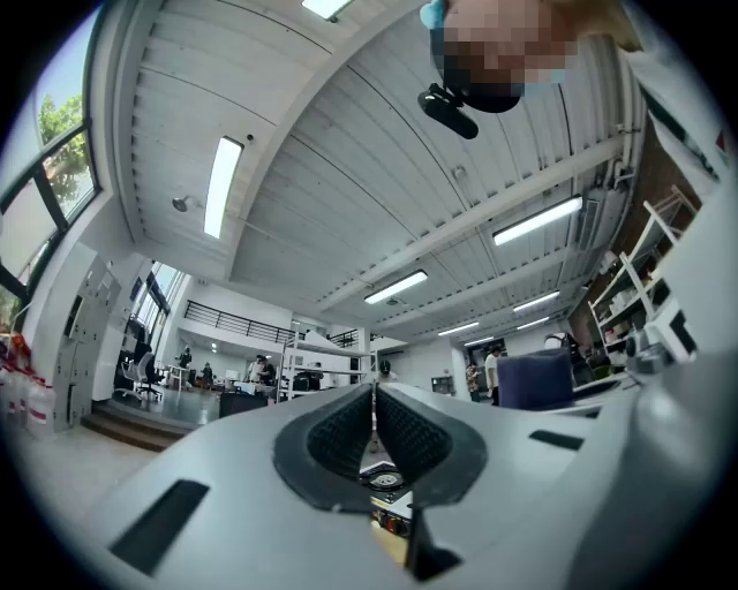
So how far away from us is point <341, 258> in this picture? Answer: It's 260.6 cm away.
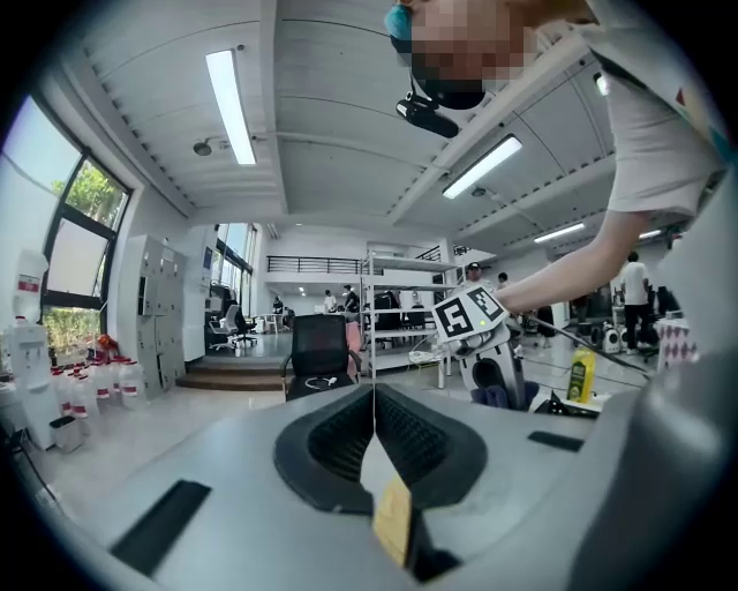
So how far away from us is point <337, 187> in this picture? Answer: It's 242.3 cm away.
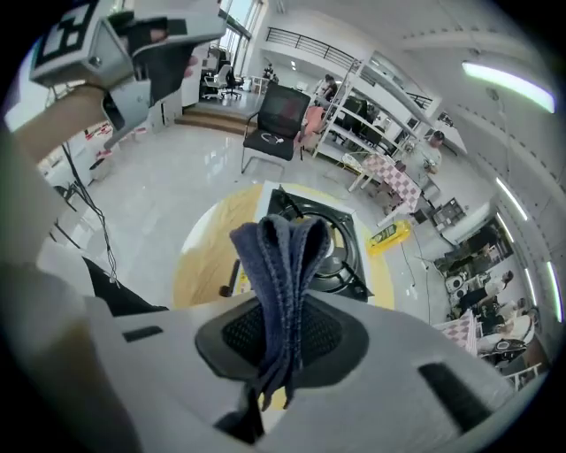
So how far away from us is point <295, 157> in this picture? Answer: It's 213.8 cm away.
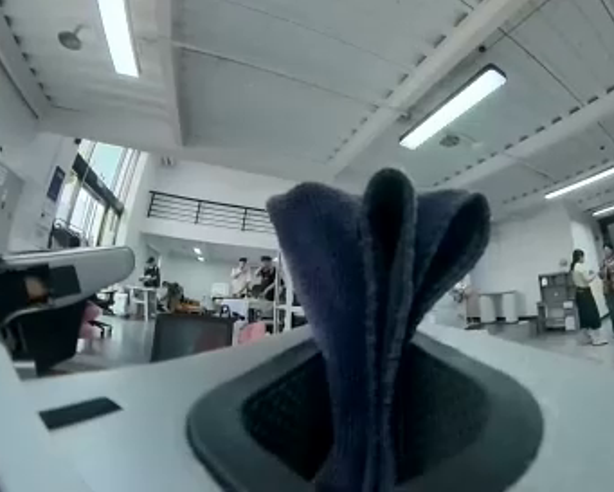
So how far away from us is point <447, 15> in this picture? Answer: It's 125.4 cm away.
